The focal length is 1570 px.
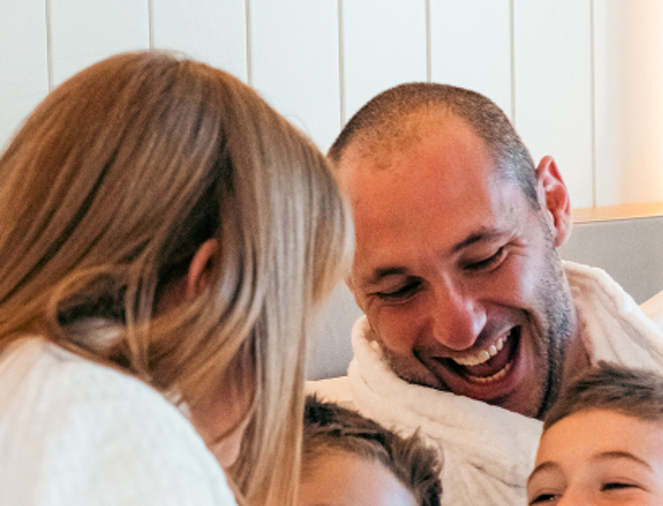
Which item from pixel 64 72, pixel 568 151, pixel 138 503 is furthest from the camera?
pixel 568 151

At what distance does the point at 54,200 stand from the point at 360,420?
0.51 metres

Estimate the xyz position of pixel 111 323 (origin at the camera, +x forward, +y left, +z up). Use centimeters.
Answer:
(98, 14, -4)

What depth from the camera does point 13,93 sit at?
169 cm

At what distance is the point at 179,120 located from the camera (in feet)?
3.38

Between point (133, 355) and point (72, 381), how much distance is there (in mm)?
62

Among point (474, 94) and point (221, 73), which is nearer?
point (221, 73)

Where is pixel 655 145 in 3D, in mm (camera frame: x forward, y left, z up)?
(2120, -439, 146)

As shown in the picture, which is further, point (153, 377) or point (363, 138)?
point (363, 138)

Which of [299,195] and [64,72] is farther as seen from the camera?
[64,72]

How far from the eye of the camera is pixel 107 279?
986 millimetres

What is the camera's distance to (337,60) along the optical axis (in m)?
1.89

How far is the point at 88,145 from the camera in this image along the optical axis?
103 centimetres

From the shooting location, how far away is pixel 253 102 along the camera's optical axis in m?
1.07

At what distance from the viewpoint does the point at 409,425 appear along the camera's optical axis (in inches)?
60.8

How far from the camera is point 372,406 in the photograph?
157 cm

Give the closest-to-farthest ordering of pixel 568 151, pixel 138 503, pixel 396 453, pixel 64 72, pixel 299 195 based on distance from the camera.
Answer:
pixel 138 503
pixel 299 195
pixel 396 453
pixel 64 72
pixel 568 151

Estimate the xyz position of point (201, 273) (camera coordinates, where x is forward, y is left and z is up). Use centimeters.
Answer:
(101, 8, -1)

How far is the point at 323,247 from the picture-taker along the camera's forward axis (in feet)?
3.52

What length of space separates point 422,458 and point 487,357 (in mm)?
184

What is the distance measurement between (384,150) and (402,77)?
41cm

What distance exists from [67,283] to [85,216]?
6cm

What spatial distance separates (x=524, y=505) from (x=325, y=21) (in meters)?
0.67
